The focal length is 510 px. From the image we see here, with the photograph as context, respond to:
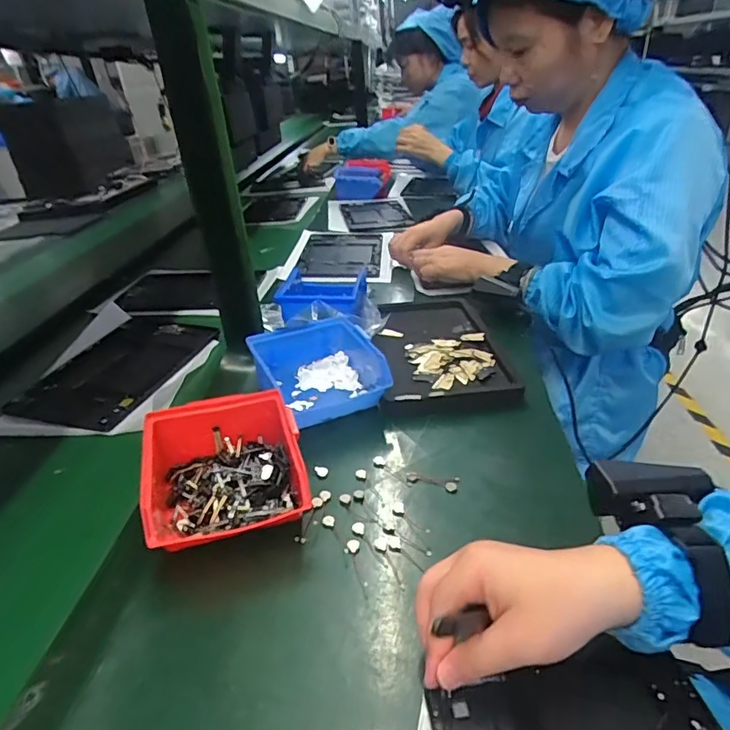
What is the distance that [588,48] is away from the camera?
608 mm

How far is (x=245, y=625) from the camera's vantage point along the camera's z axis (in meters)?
0.353

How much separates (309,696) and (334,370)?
35.4 centimetres

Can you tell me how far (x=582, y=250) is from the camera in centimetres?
69.1

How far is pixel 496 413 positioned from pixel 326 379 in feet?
0.645

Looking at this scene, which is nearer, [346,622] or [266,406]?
[346,622]

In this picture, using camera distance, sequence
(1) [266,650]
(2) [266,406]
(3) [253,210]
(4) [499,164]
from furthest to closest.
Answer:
(3) [253,210], (4) [499,164], (2) [266,406], (1) [266,650]

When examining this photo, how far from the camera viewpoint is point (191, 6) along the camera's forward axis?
47.9cm

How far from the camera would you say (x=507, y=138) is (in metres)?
1.121

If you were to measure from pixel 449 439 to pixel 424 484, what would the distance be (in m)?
0.069

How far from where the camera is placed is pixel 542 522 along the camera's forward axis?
41.7cm

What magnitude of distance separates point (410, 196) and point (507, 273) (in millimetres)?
677

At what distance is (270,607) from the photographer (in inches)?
14.42

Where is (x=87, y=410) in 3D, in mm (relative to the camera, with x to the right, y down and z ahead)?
(-315, 51, 585)

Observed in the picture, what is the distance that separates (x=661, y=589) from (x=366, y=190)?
1.167 meters

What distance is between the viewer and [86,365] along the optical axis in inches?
25.64

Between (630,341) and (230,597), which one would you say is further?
(630,341)

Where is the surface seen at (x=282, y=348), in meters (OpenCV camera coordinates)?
(-0.096, -0.019, 0.600)

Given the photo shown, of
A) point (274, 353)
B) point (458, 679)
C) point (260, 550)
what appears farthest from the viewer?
point (274, 353)

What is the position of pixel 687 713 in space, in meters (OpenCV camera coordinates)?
(0.181, 0.196, 0.289)

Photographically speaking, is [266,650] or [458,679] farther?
[266,650]

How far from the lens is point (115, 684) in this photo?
0.321 meters

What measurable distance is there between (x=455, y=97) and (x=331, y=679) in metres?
1.616
